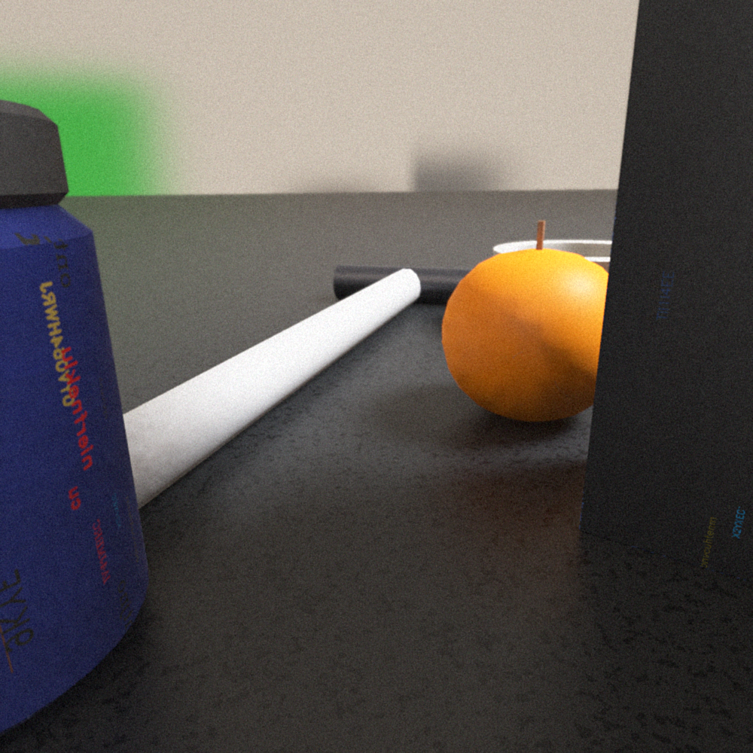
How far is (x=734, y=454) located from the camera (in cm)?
12.7

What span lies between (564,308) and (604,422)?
0.058m

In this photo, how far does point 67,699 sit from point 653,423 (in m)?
0.132

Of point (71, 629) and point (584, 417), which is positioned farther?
point (584, 417)

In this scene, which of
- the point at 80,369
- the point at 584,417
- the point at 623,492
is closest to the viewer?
the point at 80,369

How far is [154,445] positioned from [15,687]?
74 millimetres

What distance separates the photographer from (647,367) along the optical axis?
0.131m

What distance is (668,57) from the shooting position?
4.47 inches

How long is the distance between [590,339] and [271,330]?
8.64 inches

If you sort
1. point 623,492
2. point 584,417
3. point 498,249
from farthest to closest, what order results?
point 498,249, point 584,417, point 623,492

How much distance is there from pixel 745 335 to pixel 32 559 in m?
0.137

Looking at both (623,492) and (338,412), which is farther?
(338,412)

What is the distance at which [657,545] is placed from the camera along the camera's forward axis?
14.2 cm

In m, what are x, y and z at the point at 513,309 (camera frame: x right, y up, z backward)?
(0.045, 0.022, -0.191)

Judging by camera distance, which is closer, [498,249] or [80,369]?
[80,369]

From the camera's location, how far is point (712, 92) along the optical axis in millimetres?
111

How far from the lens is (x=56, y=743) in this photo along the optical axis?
0.318 feet

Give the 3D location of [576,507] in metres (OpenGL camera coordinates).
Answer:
(0.056, -0.037, -0.164)

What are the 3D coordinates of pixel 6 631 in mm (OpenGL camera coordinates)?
(-57, -39, -89)

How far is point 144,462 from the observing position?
0.155m

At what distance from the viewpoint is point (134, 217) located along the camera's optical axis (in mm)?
1544

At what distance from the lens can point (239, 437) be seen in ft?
0.693
